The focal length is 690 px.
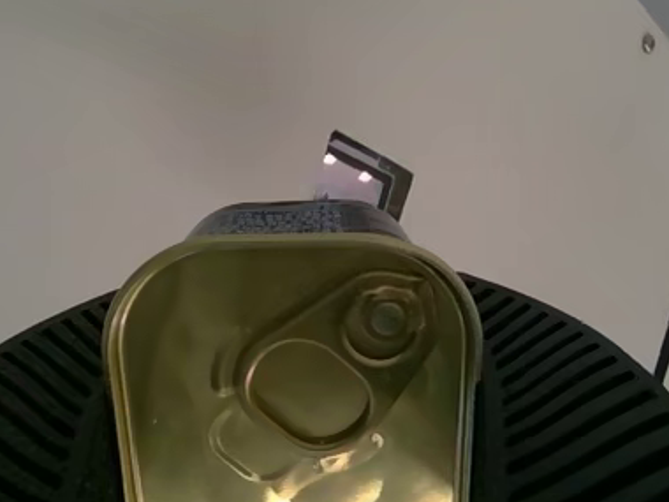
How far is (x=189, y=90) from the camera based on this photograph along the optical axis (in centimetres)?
29.7

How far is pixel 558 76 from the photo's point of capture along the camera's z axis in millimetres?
461

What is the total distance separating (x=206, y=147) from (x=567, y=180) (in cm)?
28.4

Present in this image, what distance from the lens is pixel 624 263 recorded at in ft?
1.81

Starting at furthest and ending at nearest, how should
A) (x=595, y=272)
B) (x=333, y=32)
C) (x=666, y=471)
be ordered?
(x=595, y=272)
(x=333, y=32)
(x=666, y=471)

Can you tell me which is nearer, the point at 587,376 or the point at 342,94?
the point at 587,376

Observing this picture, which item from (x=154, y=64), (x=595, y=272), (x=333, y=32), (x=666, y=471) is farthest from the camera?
(x=595, y=272)

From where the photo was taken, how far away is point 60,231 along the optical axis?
27.1 cm

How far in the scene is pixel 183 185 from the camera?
0.30 m

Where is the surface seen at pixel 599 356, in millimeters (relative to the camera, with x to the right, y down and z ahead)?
(39, 16, 100)

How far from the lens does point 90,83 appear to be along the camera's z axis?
27.1 cm

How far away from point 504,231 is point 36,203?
28.9cm

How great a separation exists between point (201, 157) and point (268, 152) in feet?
0.12

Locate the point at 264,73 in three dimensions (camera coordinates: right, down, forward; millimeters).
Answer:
(-32, -81, 319)

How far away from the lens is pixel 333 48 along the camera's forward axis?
0.34 metres

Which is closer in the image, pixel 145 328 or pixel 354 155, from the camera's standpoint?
pixel 145 328

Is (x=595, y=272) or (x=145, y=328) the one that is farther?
(x=595, y=272)

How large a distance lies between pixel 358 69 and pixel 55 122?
0.504 feet

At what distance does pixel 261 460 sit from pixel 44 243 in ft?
0.64

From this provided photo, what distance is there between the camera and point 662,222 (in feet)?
1.91

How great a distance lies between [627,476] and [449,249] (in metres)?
0.34

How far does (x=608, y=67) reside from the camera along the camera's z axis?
497 millimetres

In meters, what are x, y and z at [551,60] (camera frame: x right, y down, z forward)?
(0.143, -0.125, 0.454)
